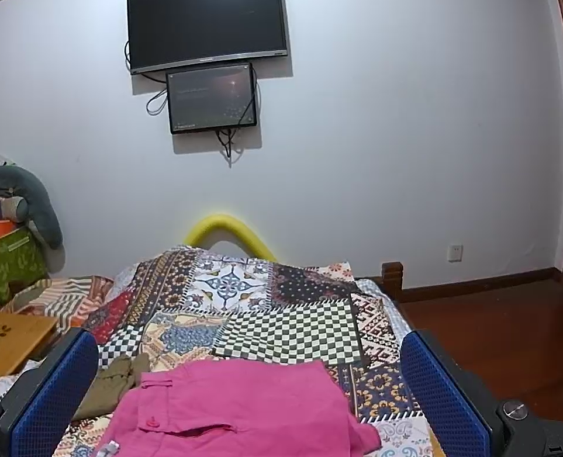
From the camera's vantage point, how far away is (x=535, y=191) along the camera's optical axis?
175.1cm

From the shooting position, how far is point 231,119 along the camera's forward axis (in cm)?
152.8

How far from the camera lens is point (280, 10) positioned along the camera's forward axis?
141.1 centimetres

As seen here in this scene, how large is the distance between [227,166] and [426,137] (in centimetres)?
98.9

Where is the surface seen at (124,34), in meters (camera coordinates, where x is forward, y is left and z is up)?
(1.458, 0.743, 0.957)

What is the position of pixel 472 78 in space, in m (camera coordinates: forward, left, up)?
(1.577, -1.006, 0.771)

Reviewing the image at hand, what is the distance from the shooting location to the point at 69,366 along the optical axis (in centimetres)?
8.4

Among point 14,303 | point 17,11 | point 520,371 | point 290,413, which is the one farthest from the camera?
point 17,11

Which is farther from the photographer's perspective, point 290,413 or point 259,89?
point 259,89

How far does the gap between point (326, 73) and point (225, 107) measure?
49.4 centimetres

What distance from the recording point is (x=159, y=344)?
0.659 meters

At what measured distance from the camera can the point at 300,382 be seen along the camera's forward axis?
54.8 centimetres

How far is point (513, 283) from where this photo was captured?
189.0 centimetres

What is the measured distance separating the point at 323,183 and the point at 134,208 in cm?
93.0

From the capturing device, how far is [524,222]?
1.803m

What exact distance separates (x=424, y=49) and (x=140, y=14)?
1.372 metres

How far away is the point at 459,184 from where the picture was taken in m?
1.726

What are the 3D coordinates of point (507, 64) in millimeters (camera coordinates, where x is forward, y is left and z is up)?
(1554, -1261, 891)

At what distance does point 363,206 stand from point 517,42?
1357mm

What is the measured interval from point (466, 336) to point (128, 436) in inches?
62.59

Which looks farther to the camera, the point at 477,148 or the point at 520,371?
the point at 477,148

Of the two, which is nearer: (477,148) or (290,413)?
(290,413)

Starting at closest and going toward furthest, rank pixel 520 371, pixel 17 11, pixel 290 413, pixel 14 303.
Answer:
1. pixel 290 413
2. pixel 14 303
3. pixel 520 371
4. pixel 17 11
